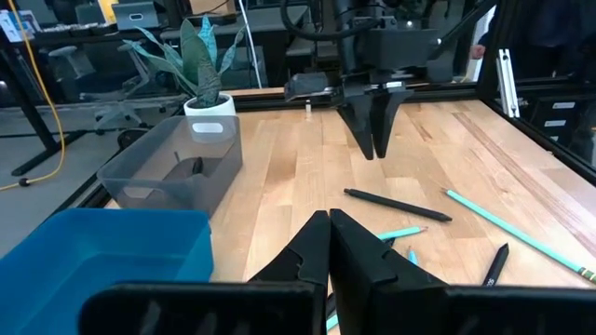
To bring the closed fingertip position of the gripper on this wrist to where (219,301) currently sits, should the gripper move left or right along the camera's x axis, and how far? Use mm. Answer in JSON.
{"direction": "left", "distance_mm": 20}

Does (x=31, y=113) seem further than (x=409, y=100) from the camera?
Yes

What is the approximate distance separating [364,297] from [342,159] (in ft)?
1.534

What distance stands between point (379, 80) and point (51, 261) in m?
0.408

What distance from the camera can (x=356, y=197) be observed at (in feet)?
1.420

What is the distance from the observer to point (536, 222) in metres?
0.366

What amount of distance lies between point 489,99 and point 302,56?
57.7 centimetres

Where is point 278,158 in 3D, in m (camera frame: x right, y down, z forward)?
(-0.039, -0.021, 0.540)

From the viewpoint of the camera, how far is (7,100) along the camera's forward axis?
317.9 centimetres

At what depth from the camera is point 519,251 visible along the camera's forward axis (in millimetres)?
333

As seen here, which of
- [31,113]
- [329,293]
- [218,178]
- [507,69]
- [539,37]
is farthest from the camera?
[31,113]

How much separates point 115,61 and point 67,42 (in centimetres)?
106.6

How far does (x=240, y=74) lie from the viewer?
1065mm

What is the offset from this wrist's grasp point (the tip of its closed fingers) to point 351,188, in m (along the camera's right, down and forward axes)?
(0.066, 0.008, 0.343)

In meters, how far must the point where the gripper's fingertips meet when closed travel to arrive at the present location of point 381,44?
0.219

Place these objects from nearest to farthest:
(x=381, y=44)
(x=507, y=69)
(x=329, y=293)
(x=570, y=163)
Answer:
(x=381, y=44) → (x=329, y=293) → (x=570, y=163) → (x=507, y=69)

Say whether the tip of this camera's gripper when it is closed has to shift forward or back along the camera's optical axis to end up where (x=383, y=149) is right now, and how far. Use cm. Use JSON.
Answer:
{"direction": "forward", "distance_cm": 24.2}

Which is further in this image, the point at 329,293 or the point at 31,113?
the point at 31,113

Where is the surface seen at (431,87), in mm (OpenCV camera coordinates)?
(322, -203, 738)

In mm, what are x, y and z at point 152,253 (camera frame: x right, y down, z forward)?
(-179, 101, 362)

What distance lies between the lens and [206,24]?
22.95 inches

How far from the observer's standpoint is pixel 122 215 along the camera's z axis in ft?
1.109

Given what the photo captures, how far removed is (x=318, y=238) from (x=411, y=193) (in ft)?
1.271

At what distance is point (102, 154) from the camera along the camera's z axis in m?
2.413

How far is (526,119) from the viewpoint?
0.712 m

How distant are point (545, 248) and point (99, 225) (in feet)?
1.657

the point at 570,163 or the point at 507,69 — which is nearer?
the point at 570,163
